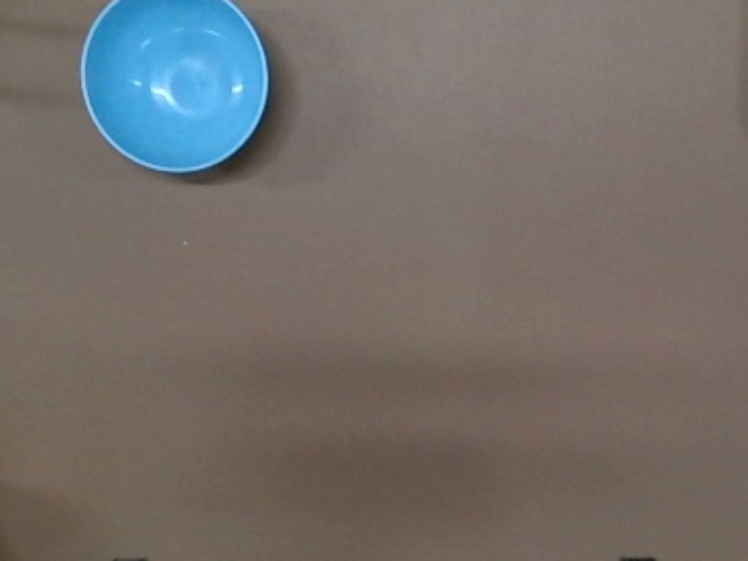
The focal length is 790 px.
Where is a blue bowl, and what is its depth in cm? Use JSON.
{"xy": [175, 66], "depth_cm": 59.7}
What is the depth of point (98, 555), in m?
0.669
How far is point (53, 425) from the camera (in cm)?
65.4
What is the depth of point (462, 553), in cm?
66.4
